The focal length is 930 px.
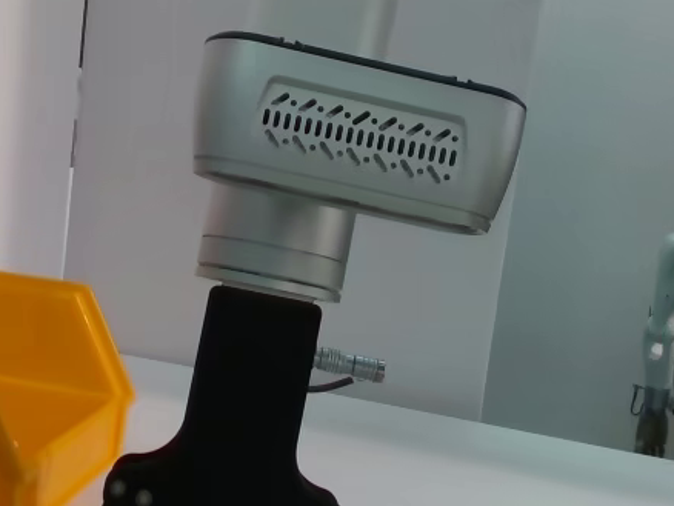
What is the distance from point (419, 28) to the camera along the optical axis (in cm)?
81.9

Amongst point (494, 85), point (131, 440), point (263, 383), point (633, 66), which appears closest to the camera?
point (263, 383)

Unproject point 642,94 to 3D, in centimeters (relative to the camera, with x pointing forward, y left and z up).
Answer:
(247.4, -78.0, 40.7)

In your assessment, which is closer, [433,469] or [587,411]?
[433,469]

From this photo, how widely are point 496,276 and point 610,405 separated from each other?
6.141ft

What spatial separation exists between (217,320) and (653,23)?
2372 mm

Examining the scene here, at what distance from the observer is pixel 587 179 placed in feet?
8.266

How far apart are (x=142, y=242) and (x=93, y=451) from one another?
412 millimetres

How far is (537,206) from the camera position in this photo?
255.0 cm

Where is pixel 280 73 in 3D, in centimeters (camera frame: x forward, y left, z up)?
(29.0, 1.7, 5.6)

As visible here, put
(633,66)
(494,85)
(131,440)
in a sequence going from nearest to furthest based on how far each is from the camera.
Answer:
(131,440) → (494,85) → (633,66)

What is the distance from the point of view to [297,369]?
1.051ft

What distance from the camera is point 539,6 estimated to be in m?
0.802

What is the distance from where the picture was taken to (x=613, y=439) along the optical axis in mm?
2575

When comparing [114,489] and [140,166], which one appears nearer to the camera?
[114,489]

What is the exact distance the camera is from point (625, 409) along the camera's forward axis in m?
2.562

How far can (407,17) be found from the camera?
0.820 metres

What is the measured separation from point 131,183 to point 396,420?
33.1 centimetres

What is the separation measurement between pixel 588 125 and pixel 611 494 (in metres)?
1.946

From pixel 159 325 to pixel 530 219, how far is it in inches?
71.42

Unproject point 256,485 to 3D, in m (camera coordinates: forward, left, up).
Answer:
(0.321, 0.028, -0.080)

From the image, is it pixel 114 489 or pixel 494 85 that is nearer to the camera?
pixel 114 489

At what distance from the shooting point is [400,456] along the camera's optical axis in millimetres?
700
